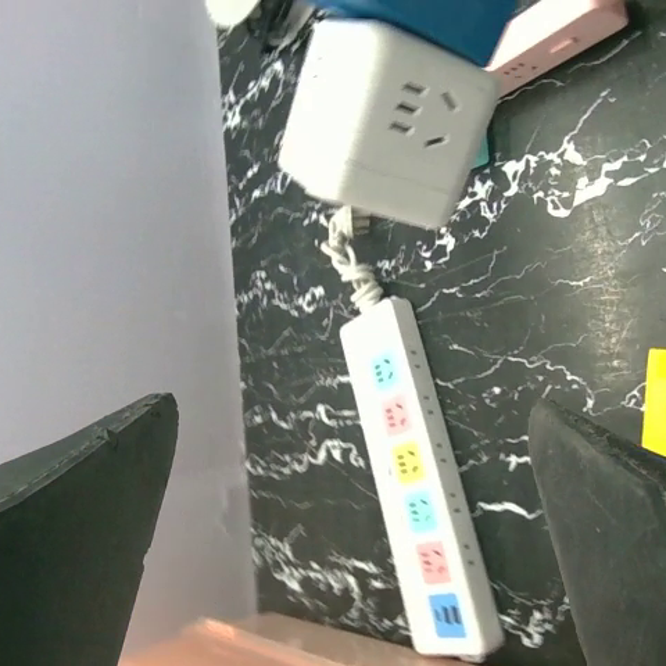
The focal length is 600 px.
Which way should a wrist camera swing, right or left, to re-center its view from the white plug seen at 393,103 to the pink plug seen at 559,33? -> right
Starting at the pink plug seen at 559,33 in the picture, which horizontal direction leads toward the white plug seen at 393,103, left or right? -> left
